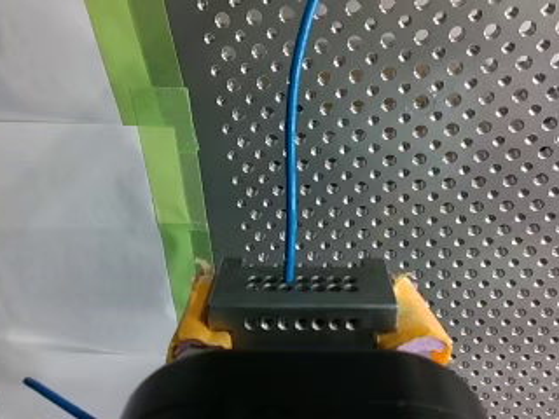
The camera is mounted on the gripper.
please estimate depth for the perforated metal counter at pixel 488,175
35.8 centimeters

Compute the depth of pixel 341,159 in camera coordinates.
36.6 centimeters

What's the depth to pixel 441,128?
34.4 centimeters

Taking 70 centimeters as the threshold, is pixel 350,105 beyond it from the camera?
nope

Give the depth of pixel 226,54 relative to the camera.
34.2 centimeters

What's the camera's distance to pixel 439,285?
41.1 centimeters

